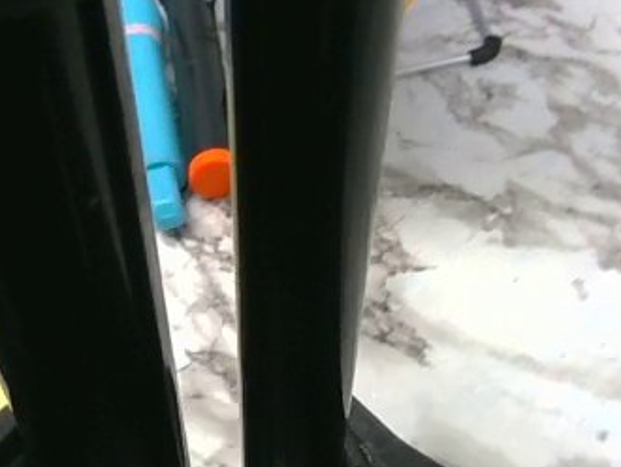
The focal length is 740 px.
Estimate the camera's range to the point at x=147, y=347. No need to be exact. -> 7 cm.
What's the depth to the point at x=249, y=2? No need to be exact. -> 6 cm.
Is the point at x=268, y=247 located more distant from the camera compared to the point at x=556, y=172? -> No.
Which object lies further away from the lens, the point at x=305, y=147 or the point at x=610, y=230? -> The point at x=610, y=230.
